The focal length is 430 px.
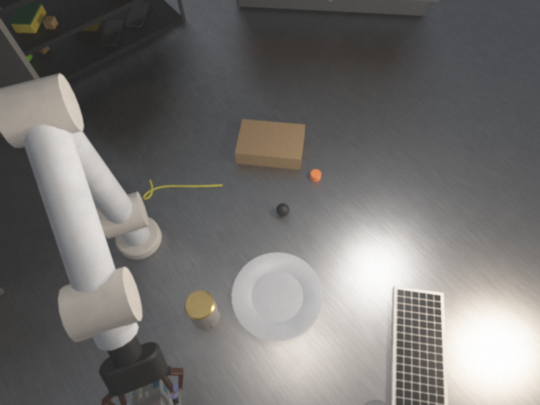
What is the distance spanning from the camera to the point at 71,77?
158.8 centimetres

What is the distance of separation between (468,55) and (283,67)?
2.246 ft

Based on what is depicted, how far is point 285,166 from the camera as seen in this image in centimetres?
135.6

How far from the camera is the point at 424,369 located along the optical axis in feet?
3.422

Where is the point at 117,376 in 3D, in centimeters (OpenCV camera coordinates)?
(-26.9, 30.5, 75.7)

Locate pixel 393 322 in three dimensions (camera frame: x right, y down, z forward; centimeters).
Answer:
(31.8, 30.7, 110.5)

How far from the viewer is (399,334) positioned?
3.562 feet

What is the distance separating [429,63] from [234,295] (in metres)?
1.103

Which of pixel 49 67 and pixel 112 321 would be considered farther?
pixel 49 67

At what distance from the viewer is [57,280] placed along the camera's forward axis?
1.201 m

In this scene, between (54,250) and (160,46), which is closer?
(54,250)

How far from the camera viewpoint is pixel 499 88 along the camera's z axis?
1.508 meters

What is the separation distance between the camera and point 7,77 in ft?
3.610

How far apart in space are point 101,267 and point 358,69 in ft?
3.980

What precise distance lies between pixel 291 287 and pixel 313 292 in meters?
0.062

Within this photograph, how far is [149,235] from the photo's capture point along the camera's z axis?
1223 millimetres

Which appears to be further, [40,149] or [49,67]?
[49,67]

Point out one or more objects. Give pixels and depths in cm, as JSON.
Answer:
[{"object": "cylinder", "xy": [315, 175], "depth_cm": 132.3}, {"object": "plate", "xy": [277, 296], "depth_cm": 115.6}, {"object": "ball", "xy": [282, 209], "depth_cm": 124.9}]
